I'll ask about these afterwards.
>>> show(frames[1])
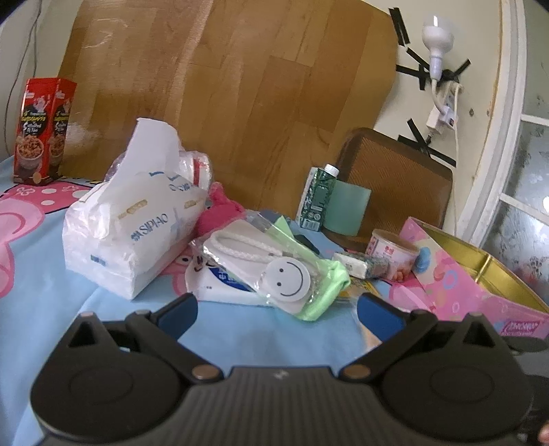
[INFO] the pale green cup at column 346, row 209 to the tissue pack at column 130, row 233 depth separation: 31.7 centimeters.
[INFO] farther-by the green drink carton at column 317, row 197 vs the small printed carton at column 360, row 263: 18.1 centimeters.
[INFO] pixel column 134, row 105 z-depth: 41.3 centimeters.
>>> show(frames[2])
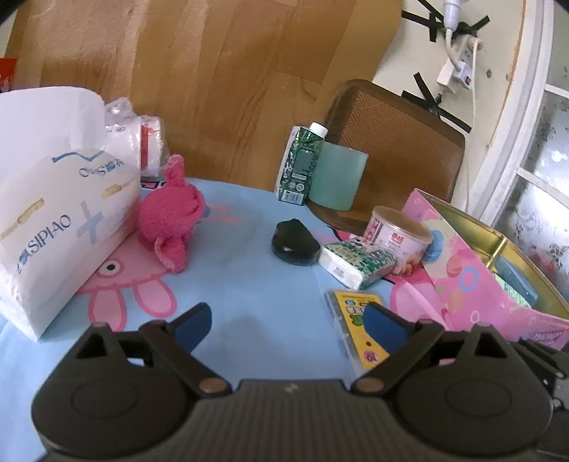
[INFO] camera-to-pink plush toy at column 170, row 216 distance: 18.6 centimeters.
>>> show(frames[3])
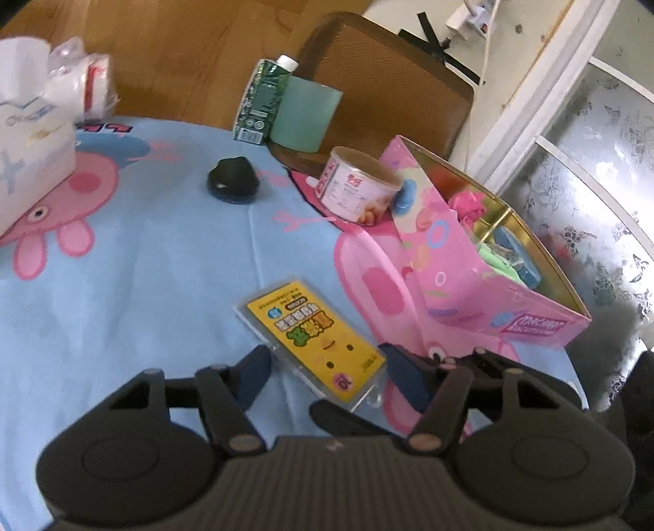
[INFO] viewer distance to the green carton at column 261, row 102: 34.0 centimeters.
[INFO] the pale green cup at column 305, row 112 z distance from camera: 36.1 centimeters.
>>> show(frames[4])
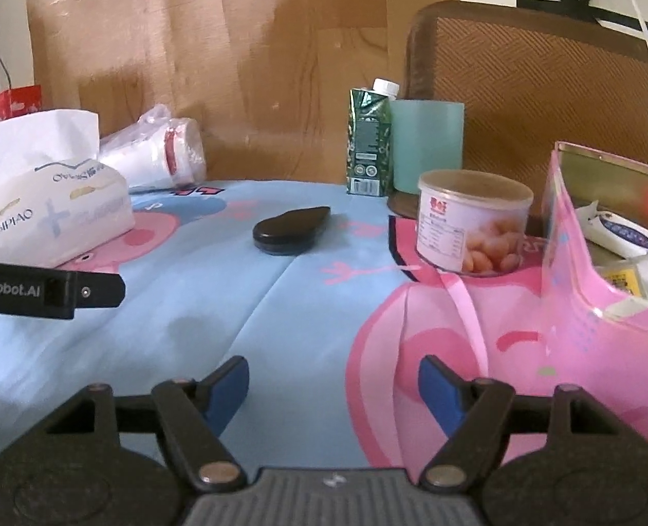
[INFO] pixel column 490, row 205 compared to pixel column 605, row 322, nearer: Pixel column 605, row 322.
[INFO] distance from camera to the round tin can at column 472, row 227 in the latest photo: 21.1 centimeters.
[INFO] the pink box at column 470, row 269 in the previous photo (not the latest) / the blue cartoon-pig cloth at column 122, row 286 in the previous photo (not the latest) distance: 24.8 centimeters.
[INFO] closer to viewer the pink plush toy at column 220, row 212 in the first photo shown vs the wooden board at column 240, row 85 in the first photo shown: The pink plush toy.
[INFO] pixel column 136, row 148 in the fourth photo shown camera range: 38.1 centimeters.
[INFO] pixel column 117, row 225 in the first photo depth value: 16.0 centimeters.
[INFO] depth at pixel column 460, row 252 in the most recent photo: 21.9 centimeters.
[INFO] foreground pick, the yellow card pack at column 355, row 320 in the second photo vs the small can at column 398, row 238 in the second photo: The yellow card pack.
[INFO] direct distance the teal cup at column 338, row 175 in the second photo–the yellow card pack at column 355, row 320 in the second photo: 25.8 centimeters.
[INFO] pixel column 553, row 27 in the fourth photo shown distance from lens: 29.5 centimeters.
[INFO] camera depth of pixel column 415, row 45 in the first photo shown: 43.3 centimeters.
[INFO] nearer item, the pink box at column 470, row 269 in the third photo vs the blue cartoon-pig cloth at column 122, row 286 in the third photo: The blue cartoon-pig cloth.
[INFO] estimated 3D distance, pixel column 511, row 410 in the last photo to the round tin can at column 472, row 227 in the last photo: 15.4 centimeters.
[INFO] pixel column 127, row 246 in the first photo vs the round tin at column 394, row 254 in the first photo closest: Pixel column 127, row 246 in the first photo.
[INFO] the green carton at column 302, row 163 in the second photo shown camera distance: 38.7 centimeters.
